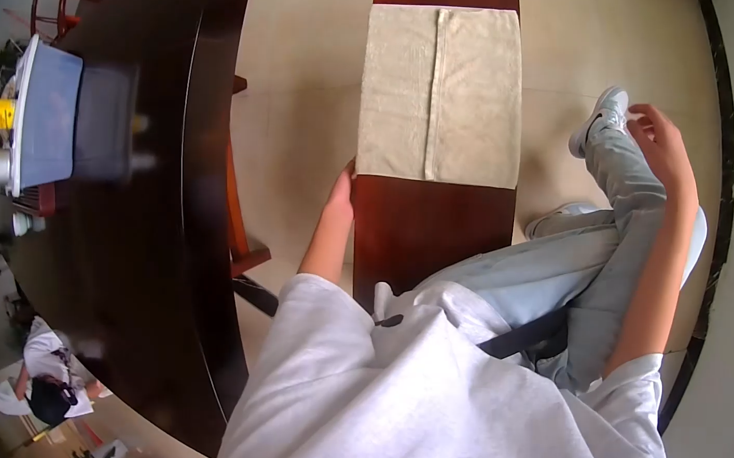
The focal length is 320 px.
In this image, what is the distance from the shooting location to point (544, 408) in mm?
256

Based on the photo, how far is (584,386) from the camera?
13.80 inches

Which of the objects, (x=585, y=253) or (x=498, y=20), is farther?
(x=498, y=20)

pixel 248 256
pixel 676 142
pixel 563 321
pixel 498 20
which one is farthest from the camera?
pixel 248 256

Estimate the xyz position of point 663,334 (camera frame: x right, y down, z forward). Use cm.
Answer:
(36.0, 14.4, 25.3)

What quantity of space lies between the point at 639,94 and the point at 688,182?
2.530 feet

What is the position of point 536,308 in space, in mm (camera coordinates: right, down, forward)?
(224, 112, 379)

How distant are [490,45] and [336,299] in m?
0.49

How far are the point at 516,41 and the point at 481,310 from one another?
46.3 centimetres

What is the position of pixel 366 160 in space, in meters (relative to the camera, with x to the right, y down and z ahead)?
(-0.001, -0.124, 0.570)

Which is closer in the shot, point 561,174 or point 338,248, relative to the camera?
point 338,248

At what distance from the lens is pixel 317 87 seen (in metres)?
1.02

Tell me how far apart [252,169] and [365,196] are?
717 mm

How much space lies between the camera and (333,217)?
0.56 m

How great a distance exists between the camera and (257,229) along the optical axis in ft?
3.86

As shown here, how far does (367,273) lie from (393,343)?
0.856 ft

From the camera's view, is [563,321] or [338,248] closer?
[563,321]

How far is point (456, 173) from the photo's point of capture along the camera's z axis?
1.733 ft

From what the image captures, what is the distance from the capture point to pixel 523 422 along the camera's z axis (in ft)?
0.84

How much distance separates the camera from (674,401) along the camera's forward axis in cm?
79.6

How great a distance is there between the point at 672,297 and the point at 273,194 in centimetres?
115.7

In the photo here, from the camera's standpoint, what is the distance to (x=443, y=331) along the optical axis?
1.070 ft

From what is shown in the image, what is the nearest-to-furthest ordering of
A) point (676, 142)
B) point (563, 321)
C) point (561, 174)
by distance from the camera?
1. point (676, 142)
2. point (563, 321)
3. point (561, 174)
